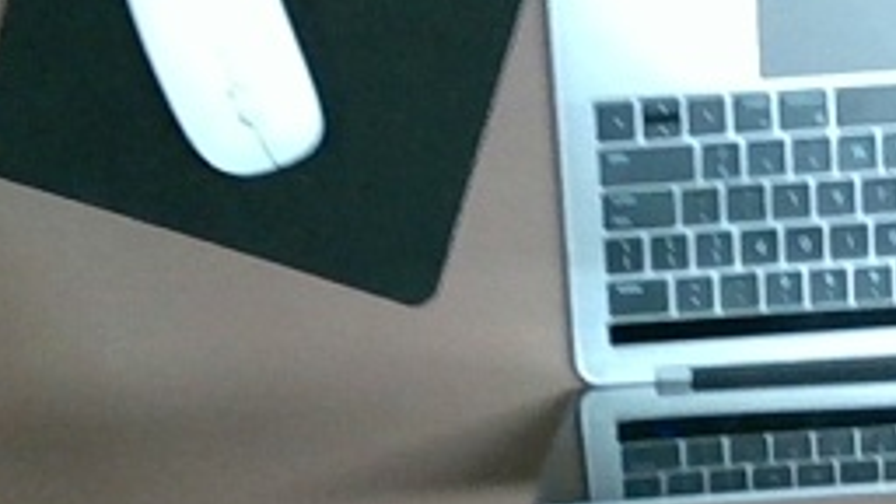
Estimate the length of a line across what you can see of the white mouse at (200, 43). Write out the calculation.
True size ≈ 5.6 cm
Opposite edges: (152, 61), (283, 13)
Apparent size = √((283 - 152)² + (61 - 13)²) = 140 px
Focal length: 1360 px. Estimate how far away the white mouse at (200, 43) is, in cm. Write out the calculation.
Depth = focal length × true size / apparent size = 1360 × 5.6 / 140 = 54.4 cm
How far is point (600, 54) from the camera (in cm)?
55.8
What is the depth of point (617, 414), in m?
0.536
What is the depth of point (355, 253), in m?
0.579
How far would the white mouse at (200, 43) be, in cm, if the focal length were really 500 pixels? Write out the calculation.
Depth = focal length × true size / apparent size = 500 × 5.6 / 140 = 20.0 cm
